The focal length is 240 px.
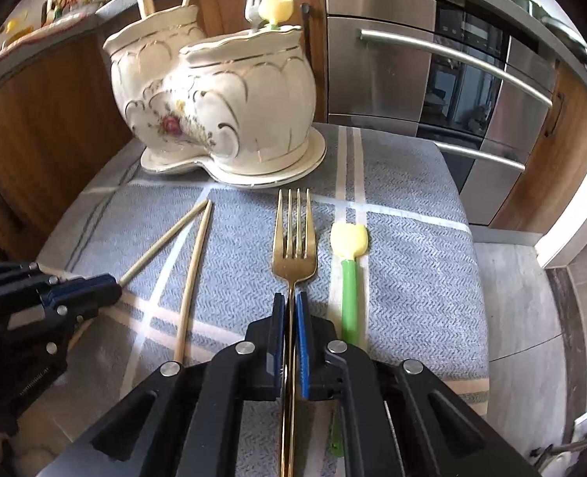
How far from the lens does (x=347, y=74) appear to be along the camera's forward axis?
1.207 feet

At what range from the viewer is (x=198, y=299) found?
0.439 feet

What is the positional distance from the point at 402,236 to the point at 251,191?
11.9 cm

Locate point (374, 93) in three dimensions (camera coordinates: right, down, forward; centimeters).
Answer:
(15.9, -28.5, 39.1)

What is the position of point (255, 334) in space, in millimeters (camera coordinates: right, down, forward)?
(-15, 38, 88)

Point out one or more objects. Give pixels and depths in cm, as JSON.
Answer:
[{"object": "gold fork", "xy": [294, 268], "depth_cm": 13.8}, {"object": "holder", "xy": [221, 100], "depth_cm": 11.3}, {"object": "steel oven", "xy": [427, 84], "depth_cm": 36.5}]

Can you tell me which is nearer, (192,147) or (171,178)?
(192,147)

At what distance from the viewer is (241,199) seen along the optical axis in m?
0.184

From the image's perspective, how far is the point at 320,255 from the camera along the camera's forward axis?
147 mm

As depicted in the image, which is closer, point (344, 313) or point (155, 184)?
point (344, 313)

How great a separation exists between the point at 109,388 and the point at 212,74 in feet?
0.645

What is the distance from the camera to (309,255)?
0.142m

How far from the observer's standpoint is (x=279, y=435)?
8.4 centimetres

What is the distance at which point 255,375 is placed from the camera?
0.223 ft

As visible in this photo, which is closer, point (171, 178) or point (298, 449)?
point (298, 449)

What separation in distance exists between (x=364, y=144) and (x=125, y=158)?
297 mm

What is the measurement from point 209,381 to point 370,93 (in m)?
0.498

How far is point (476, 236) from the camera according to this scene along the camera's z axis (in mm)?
690
